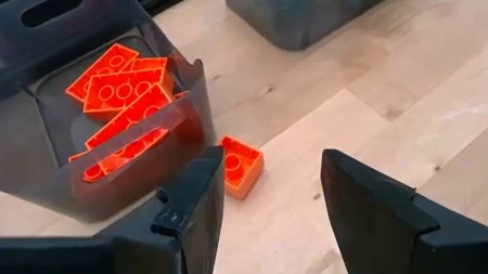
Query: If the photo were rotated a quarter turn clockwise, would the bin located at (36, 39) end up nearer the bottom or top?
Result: top
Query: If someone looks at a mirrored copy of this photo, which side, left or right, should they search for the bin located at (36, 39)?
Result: right
